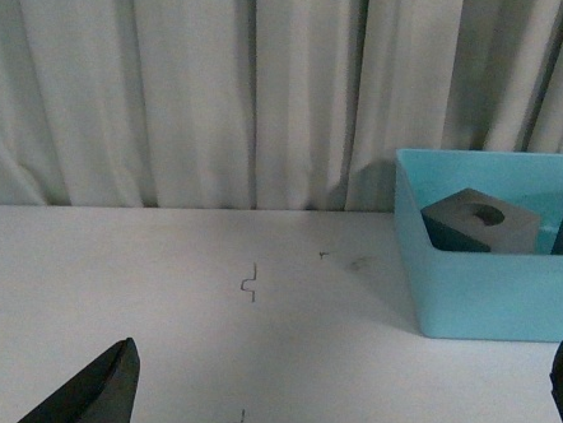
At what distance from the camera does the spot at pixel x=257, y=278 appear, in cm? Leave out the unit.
55.8
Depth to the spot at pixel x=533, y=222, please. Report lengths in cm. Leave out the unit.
50.0
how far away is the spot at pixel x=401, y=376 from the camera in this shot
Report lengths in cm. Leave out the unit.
43.4
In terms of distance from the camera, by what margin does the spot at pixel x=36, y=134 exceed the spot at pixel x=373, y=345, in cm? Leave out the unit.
17.1
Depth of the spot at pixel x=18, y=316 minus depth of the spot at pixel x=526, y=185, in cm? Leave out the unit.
-12.3
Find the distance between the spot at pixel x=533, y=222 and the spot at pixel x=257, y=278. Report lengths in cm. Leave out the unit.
28.9
